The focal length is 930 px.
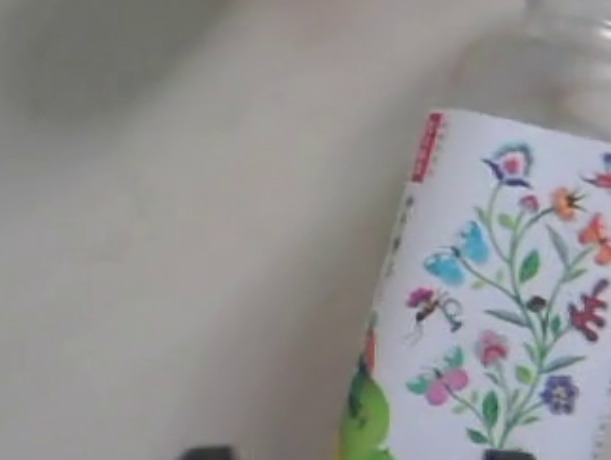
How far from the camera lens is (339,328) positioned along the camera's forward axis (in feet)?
0.901

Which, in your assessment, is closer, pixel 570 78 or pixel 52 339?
pixel 570 78

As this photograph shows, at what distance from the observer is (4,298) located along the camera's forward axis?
0.303 m

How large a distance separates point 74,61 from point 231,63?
0.052 m

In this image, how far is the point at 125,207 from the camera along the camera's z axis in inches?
11.55

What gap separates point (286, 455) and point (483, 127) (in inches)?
4.83

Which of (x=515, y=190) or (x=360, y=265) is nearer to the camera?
(x=515, y=190)

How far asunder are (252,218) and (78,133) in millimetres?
63

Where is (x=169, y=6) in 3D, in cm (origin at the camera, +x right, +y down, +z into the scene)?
(-4.1, -6.8, 29.3)

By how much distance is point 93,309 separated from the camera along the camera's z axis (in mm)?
295

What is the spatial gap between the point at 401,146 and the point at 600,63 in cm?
7.3

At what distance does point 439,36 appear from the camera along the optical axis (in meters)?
0.271

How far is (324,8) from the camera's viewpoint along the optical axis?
0.919 ft

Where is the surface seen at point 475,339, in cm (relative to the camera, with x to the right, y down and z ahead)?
(3.8, 2.4, 20.3)

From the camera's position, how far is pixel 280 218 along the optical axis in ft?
0.921

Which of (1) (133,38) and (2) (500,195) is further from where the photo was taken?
(1) (133,38)

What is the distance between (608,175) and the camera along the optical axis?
0.653 ft

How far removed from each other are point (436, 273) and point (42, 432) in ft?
0.503

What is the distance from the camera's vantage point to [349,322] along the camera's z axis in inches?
10.79

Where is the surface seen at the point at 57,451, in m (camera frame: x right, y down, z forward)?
(-0.078, 0.070, 0.296)
